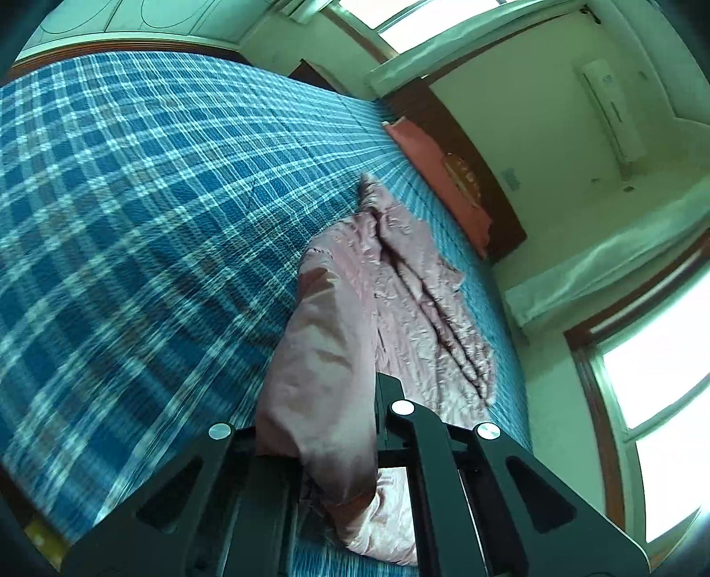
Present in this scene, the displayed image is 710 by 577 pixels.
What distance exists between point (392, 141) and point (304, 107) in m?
0.853

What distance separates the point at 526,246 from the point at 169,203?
235.9 centimetres

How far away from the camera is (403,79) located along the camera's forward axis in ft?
4.834

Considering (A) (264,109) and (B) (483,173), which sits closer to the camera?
(A) (264,109)

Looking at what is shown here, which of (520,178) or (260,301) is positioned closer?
(260,301)

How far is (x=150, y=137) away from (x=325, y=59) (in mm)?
2196

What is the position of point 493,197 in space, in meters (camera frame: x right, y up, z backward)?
(1.050, 0.705, -1.824)

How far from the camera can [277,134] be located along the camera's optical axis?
1.272 feet

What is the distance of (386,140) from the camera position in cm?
119.3

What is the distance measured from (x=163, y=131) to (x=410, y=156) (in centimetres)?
142.6

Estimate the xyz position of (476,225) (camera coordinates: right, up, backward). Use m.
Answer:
(0.757, 0.403, -1.564)

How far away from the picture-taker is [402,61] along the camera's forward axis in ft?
4.508

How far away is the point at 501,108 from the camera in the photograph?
1.518 metres

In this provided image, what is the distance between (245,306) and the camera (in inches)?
8.49

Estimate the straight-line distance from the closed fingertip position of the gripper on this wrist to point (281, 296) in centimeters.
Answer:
14.2

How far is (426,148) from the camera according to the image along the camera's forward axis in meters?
1.472

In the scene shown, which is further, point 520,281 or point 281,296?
point 520,281

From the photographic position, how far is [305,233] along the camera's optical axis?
1.071 ft

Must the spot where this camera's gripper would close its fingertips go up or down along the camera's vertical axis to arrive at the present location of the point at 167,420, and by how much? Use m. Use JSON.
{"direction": "down", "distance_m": 0.045}

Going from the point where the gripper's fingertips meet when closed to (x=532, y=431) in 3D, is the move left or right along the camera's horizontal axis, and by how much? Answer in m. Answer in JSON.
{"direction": "right", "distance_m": 0.733}

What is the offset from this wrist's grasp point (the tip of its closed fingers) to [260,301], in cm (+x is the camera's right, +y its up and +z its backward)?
(-8.2, 2.5, -9.9)

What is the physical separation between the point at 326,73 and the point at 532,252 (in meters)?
2.066

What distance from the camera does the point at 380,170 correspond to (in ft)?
2.549

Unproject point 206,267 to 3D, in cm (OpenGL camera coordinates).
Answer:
(-12.1, 1.9, -20.0)

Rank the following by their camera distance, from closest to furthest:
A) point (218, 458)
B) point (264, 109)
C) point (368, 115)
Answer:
point (218, 458), point (264, 109), point (368, 115)

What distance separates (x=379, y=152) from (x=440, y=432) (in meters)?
1.027

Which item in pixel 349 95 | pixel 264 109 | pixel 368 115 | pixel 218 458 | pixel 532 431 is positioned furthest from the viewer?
pixel 349 95
